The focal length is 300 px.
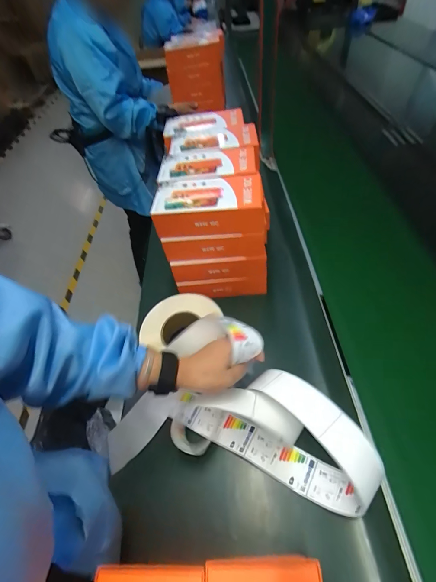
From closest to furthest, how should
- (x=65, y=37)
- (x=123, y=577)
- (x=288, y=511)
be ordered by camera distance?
(x=123, y=577)
(x=288, y=511)
(x=65, y=37)

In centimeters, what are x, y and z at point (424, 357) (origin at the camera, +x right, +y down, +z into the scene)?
(57.1, 18.4, 82.6)

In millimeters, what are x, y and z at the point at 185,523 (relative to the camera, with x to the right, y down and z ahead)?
(-48, 343, 441)

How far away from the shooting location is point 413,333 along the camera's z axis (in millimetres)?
832

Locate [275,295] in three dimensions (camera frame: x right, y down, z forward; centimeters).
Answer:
(13.5, 1.0, 70.5)

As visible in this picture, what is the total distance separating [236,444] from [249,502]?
0.256ft

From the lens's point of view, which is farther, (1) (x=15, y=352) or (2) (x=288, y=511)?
(2) (x=288, y=511)

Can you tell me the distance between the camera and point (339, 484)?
16.20 inches

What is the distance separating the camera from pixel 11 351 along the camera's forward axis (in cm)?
29.3

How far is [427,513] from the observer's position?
780mm

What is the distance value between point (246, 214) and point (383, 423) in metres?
0.792

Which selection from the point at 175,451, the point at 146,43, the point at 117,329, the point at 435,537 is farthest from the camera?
the point at 146,43

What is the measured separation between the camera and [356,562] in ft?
1.195

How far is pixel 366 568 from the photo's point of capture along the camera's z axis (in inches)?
14.09

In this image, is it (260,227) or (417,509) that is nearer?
(260,227)

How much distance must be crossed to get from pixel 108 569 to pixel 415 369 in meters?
0.873

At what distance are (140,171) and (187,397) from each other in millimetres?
922

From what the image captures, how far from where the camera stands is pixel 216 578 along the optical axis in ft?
0.835

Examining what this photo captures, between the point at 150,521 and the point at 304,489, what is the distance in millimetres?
232

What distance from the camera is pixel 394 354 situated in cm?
87.0

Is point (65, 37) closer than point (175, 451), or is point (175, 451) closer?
point (175, 451)

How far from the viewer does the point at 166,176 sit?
0.569 meters

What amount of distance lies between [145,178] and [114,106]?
0.821ft
